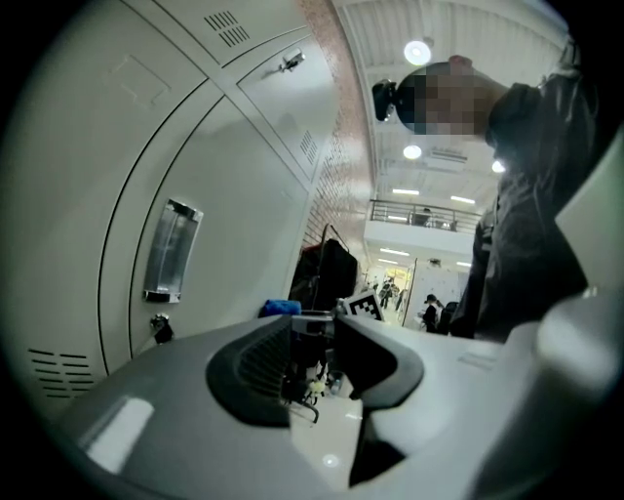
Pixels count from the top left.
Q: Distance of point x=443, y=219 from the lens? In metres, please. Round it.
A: 3.5
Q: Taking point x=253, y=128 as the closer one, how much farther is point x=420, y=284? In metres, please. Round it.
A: 2.9
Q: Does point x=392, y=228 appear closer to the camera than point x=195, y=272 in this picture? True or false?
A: false
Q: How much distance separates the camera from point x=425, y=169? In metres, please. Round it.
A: 3.5
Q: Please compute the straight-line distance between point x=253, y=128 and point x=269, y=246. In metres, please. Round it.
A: 0.2
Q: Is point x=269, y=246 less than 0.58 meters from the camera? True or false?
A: true
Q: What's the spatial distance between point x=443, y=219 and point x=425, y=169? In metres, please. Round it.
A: 1.6
